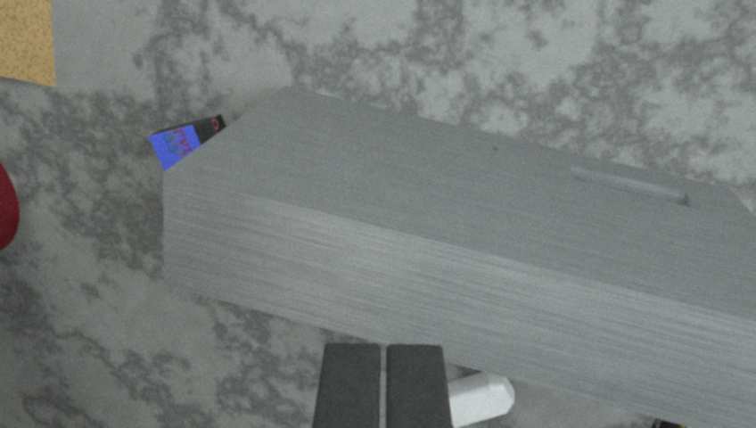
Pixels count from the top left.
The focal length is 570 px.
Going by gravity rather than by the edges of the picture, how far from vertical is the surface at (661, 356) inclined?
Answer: ~90 degrees
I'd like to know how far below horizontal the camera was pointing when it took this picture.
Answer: ~61 degrees
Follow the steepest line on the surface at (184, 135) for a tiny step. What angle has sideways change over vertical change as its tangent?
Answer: ~90 degrees
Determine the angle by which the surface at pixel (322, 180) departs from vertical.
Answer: ~0 degrees
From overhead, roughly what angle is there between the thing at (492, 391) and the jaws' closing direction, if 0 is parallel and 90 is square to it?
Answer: ~32 degrees
